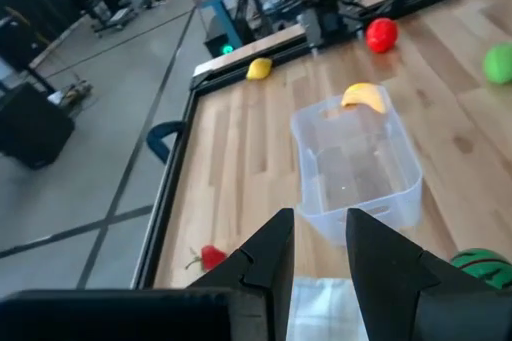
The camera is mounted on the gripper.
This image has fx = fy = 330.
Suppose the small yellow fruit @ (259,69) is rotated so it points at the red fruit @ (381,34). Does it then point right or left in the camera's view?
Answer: Right.
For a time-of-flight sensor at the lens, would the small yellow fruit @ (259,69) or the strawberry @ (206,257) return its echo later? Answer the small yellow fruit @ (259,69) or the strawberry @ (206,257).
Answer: The small yellow fruit.
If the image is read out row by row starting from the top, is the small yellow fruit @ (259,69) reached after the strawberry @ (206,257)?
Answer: No.
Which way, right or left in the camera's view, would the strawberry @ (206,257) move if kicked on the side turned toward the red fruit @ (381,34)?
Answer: Left.
